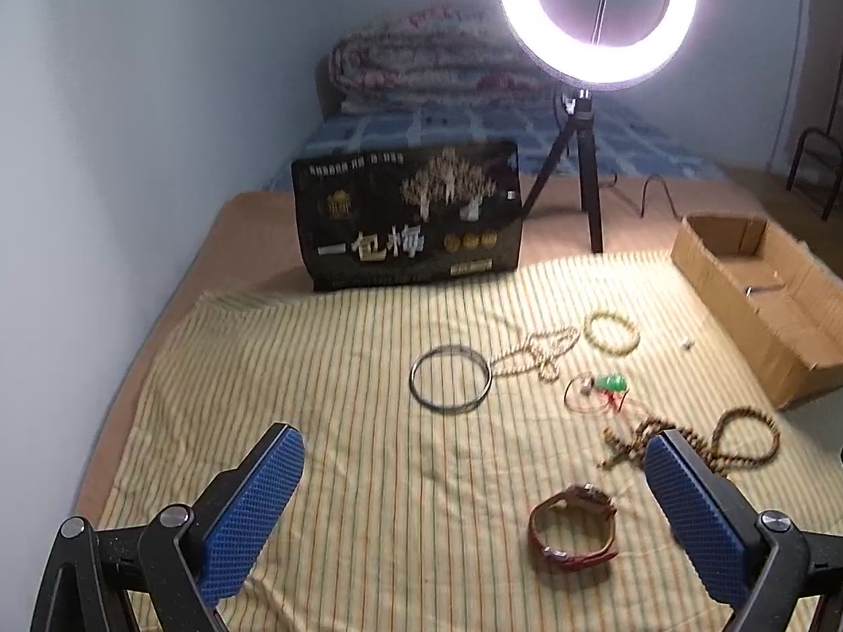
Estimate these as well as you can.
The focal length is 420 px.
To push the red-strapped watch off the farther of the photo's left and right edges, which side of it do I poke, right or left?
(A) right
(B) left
(A)
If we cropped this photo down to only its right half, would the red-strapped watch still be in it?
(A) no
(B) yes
(B)
